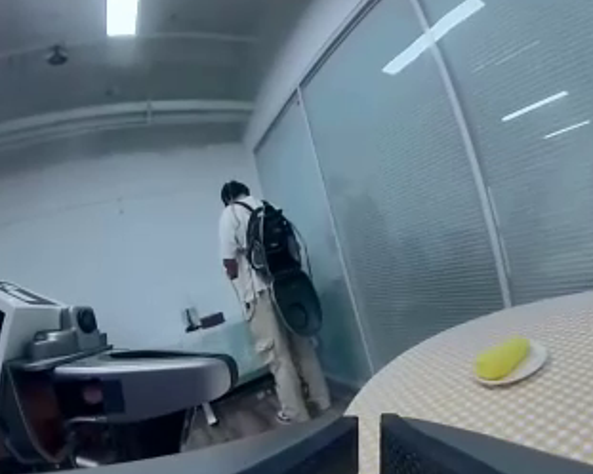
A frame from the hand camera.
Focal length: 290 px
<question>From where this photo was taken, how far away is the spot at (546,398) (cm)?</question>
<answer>Roughly 27.0 cm</answer>
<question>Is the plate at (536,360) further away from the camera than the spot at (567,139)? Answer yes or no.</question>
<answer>No</answer>
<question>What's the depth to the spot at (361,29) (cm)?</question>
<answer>Roughly 144.5 cm</answer>
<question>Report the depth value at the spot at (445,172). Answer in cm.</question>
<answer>Roughly 113.3 cm</answer>
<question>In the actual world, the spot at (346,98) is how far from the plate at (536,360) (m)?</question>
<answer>Roughly 1.669 m</answer>
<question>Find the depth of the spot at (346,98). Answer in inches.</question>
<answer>Roughly 65.0 in</answer>
